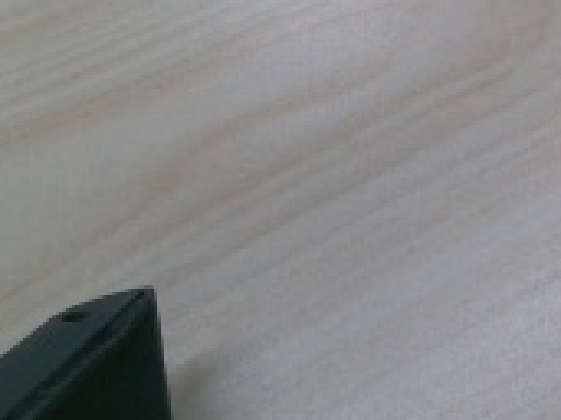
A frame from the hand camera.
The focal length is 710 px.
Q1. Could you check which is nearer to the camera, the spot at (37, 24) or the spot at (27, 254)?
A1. spot at (27, 254)

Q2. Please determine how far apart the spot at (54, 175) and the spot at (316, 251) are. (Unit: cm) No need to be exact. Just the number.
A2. 5

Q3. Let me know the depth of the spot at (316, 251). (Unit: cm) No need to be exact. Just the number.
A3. 12

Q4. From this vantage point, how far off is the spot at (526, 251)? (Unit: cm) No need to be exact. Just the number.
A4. 11

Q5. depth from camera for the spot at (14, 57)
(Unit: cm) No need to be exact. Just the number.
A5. 15

